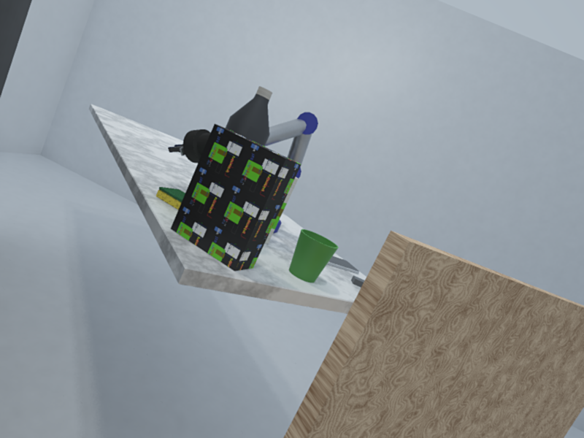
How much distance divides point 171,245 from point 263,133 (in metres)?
0.29

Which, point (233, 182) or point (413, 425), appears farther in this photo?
point (233, 182)

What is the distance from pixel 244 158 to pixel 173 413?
1.16 m

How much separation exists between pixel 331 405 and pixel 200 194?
481 millimetres

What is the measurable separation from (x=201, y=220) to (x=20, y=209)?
2.28m

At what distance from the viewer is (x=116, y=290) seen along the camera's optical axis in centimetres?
204.3

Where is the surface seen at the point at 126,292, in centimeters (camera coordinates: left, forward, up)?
(86.0, 207.4, -38.1)

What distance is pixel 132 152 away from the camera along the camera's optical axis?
1.28 meters

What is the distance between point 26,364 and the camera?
1347mm

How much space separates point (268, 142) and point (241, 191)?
0.32 meters

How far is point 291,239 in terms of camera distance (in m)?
1.12

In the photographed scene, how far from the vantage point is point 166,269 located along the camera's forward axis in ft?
8.36

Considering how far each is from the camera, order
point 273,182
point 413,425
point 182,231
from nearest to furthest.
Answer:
point 413,425, point 273,182, point 182,231

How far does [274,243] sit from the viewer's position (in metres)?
0.98

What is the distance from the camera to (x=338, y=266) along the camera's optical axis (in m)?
1.03

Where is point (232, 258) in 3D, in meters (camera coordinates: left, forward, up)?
(0.101, 0.678, -0.066)

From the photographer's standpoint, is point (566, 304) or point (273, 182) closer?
point (566, 304)

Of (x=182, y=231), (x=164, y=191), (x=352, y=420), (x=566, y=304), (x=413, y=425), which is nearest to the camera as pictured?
(x=352, y=420)

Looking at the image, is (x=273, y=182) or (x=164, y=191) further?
(x=164, y=191)

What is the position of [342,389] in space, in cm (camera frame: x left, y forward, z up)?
(-3.9, 31.3, -13.4)

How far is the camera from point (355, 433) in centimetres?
34.6

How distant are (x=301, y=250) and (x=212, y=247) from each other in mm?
184

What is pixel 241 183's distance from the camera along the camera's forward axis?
67.5 centimetres
